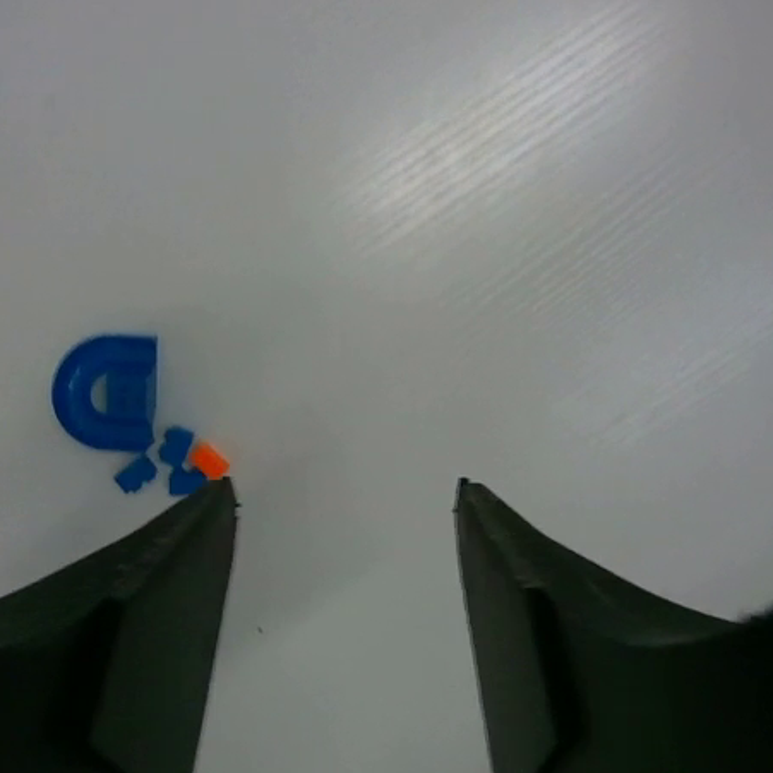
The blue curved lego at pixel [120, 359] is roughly 4 centimeters across.
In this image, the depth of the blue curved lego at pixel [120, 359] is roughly 28 centimeters.
